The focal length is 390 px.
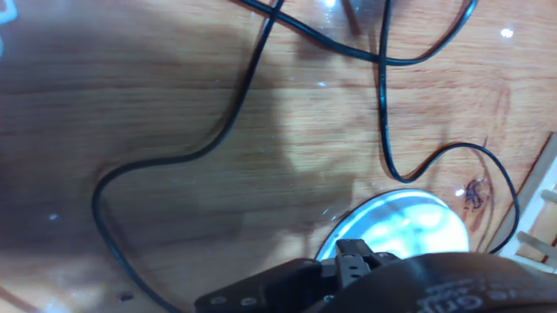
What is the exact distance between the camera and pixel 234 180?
236mm

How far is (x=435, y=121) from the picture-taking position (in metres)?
0.292

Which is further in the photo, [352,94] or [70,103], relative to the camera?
[352,94]

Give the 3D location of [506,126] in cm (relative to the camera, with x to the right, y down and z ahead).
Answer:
(18.6, -2.6, 33.1)

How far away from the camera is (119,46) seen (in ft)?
0.608

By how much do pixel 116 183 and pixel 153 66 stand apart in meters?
0.064

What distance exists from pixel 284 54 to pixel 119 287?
0.538 ft

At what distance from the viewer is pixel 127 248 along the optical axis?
22.2 cm

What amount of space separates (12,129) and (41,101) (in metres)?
0.018

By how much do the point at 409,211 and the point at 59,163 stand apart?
0.724ft

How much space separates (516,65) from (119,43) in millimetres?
289

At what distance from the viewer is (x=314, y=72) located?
0.770 feet

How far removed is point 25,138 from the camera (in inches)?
7.15

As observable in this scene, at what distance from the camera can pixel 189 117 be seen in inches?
8.31

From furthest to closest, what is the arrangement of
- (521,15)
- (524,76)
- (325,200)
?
(524,76), (521,15), (325,200)

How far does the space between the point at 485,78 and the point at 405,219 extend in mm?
125

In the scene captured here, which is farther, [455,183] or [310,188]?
[455,183]

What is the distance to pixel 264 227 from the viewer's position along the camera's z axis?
0.258 m

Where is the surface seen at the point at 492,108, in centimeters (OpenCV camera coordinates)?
(16.6, -4.0, 31.5)

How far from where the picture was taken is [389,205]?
282 millimetres

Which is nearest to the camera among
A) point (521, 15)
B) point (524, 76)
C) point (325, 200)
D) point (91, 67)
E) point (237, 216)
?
point (91, 67)

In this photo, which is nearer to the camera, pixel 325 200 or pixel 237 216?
pixel 237 216

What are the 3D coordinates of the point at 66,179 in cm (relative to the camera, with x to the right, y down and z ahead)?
(-10.8, 1.1, 19.6)
